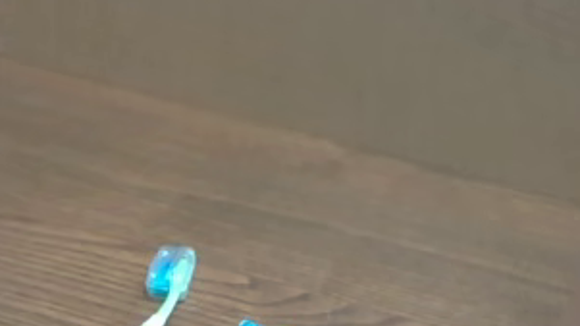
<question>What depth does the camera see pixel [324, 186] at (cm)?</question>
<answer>Depth: 54.0 cm.</answer>
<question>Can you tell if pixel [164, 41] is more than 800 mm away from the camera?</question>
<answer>No.</answer>
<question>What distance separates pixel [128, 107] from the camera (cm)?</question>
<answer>Maybe 61.3 cm.</answer>
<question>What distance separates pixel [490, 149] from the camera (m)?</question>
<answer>It's 0.595 m away.</answer>
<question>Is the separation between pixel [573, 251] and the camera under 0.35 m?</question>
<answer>No.</answer>
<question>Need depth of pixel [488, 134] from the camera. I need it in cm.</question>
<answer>Somewhere near 59.0 cm.</answer>
